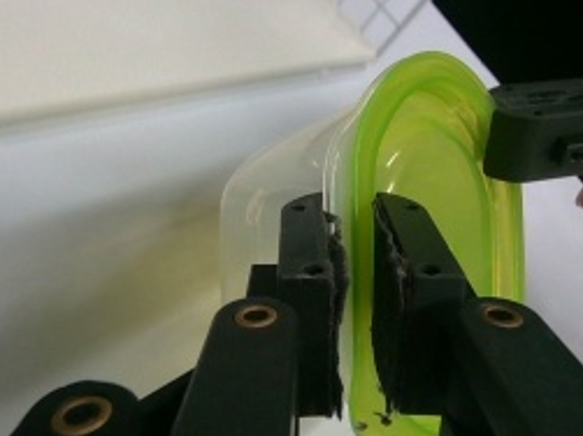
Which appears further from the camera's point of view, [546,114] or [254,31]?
[254,31]

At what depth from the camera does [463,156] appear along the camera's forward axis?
0.555ft

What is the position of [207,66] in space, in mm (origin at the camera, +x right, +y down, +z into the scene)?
(-40, -72, 241)

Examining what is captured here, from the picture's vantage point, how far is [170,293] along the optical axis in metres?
0.184

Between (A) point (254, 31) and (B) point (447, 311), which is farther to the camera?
(A) point (254, 31)

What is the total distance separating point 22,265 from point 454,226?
0.456 ft

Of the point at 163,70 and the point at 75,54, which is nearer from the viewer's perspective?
the point at 75,54

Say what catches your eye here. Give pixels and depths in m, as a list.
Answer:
- tub (437,163): 0.166 m

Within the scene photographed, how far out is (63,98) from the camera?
18.7 centimetres

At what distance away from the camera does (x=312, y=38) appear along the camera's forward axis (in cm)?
30.7

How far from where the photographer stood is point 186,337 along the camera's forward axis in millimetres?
179

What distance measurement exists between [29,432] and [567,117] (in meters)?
0.155

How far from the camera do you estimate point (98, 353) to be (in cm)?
16.0

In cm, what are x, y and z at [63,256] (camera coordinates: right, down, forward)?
(-7.6, 1.3, 17.0)

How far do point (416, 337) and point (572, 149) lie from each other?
108 millimetres

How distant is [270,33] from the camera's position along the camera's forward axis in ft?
0.937

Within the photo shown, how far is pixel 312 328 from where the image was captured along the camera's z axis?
0.254ft

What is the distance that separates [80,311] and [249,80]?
0.147 metres
